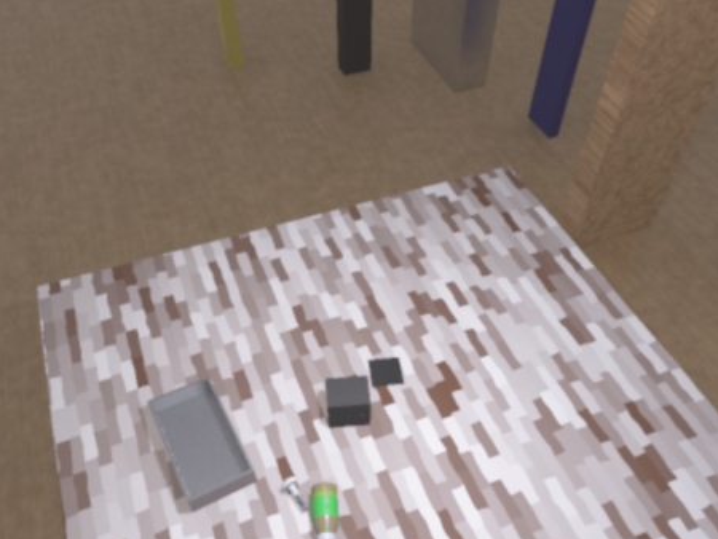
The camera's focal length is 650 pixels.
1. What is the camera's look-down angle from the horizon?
46°
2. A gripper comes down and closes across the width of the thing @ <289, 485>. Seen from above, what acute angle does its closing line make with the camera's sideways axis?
35°
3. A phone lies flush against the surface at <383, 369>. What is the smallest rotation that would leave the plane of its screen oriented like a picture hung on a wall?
90°
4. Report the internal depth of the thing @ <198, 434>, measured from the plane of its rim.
3.6 centimetres
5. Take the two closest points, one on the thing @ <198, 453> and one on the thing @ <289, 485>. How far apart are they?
4.7 centimetres
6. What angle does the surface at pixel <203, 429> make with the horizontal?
0°
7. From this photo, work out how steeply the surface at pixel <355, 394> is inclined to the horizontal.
0°
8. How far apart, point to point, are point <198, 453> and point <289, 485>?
18.0 centimetres
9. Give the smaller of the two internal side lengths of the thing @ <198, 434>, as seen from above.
10.6 centimetres
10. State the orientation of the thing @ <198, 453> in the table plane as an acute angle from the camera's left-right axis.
62°
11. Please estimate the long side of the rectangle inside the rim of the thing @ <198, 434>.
20.8 centimetres
